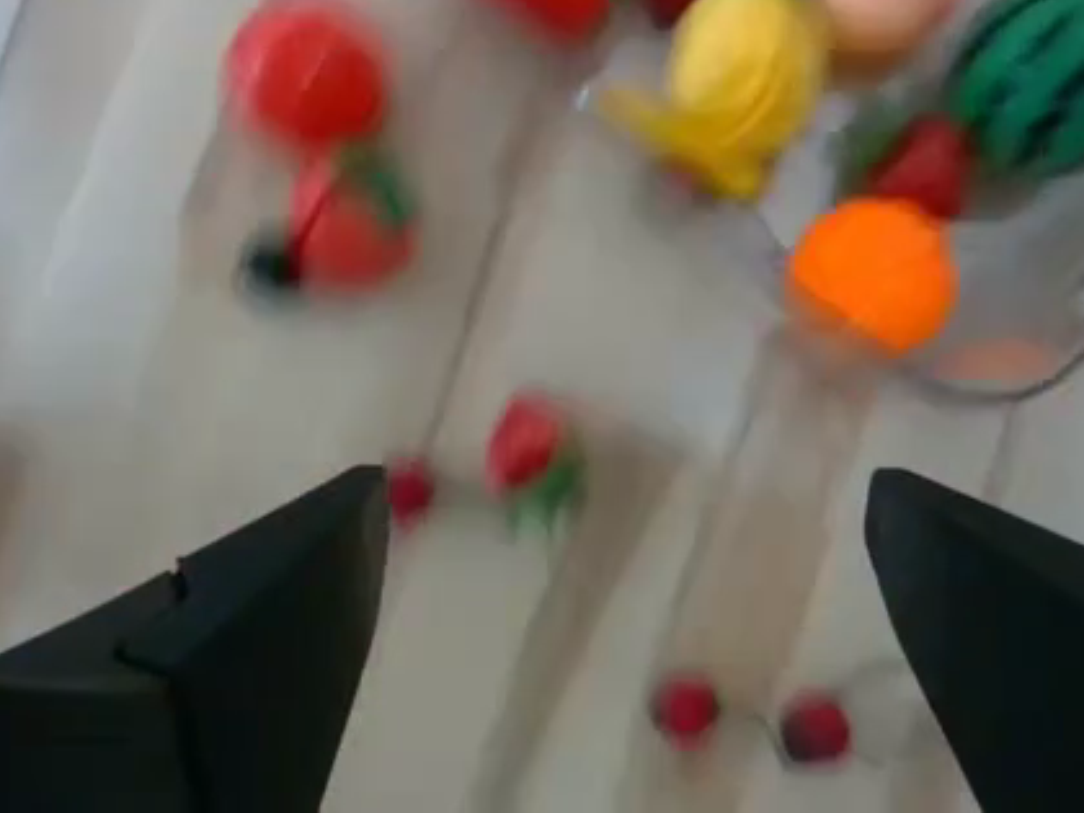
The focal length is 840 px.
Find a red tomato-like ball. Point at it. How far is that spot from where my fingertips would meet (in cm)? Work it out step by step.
Where the fingertips would meet: at (631, 503), depth ≈ 11.0 cm
Red tomato-like ball: at (303, 55), depth ≈ 27.6 cm
Ahead = object depth - fingertip depth = 27.6 - 11.0 = 16.6 cm
Right of the fingertips ≈ -9.3 cm
Down from the fingertips ≈ -11.9 cm
Total distance = √(ahead² + right² + down²) = √(16.6² + (-9.3)² + (-11.9)²) = 22.4 cm
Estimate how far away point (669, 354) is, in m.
0.296
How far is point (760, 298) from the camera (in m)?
0.296
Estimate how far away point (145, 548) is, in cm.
30.3
